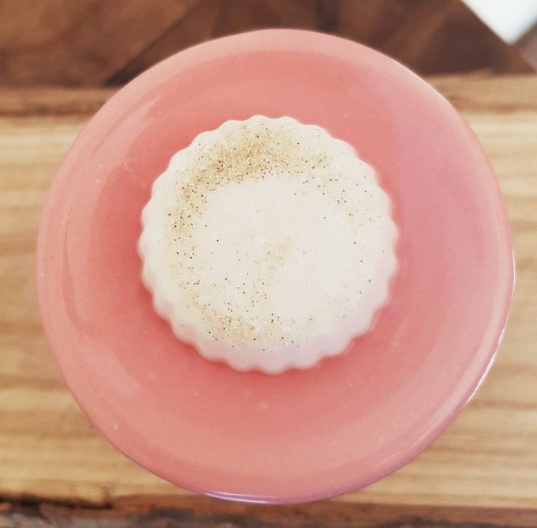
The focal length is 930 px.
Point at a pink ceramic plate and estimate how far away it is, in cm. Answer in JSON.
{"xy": [291, 405], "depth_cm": 24.0}
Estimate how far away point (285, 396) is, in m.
0.242
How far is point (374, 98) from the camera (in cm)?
25.6
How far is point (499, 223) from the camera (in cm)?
24.4
